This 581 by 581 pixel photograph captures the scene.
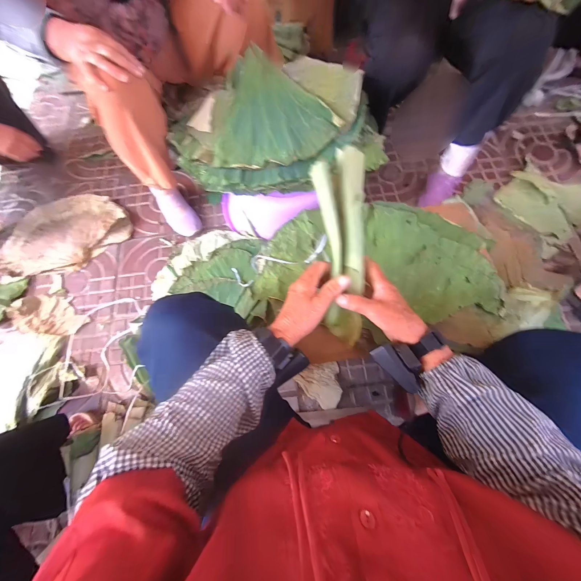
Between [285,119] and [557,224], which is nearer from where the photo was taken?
[285,119]

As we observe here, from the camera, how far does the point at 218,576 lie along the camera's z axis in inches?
6.65

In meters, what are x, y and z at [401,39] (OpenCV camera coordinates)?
(0.275, -0.624, 0.615)

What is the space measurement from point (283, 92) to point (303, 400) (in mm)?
884

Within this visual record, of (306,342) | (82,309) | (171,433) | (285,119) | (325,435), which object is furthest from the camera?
(82,309)

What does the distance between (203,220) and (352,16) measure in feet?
3.885

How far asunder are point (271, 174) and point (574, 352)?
0.687 m

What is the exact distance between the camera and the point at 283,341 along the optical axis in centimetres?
33.4

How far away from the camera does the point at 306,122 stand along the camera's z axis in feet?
2.197

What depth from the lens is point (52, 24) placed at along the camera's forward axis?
21.07 inches

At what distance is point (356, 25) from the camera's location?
3.816ft

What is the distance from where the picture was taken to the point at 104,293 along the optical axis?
0.887 meters

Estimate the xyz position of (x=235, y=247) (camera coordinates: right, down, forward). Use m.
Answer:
(-0.195, -0.153, 0.876)

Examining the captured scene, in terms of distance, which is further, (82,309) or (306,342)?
(82,309)

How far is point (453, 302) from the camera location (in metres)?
0.519

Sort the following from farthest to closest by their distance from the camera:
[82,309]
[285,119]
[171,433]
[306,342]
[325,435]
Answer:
[82,309] → [285,119] → [306,342] → [325,435] → [171,433]

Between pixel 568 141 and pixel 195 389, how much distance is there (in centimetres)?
155.2

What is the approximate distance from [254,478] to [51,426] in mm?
658

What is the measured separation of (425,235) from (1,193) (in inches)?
64.18

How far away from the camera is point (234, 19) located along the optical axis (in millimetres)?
643

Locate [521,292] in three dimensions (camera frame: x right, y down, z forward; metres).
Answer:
(0.596, 0.006, 0.639)

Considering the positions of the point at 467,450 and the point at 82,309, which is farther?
the point at 82,309

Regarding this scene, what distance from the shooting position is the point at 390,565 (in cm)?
17.7
